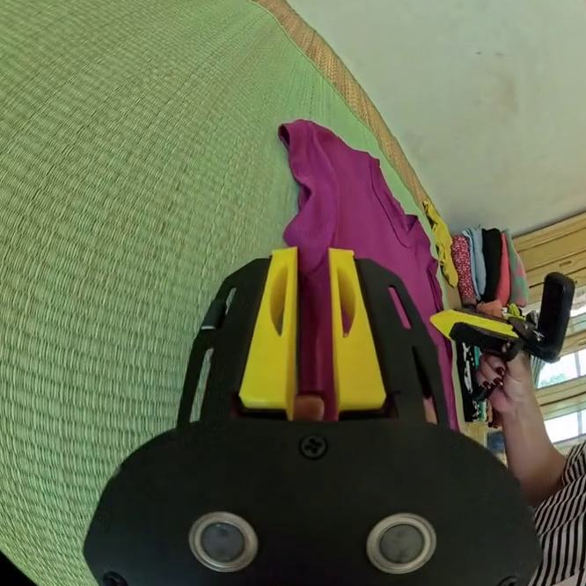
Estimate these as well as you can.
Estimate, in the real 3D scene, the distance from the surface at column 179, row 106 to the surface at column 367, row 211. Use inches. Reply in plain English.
It's about 12 inches.
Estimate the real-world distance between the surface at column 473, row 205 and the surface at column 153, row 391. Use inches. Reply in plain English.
Straight line: 64 inches.
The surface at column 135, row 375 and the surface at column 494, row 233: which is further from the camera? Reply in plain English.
Farther: the surface at column 494, row 233
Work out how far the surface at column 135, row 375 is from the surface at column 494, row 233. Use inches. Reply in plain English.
About 63 inches apart.
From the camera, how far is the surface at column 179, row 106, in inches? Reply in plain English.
Estimated at 6 inches.
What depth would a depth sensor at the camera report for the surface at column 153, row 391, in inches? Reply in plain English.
About 5 inches.
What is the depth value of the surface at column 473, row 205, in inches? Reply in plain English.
Roughly 45 inches from the viewpoint.
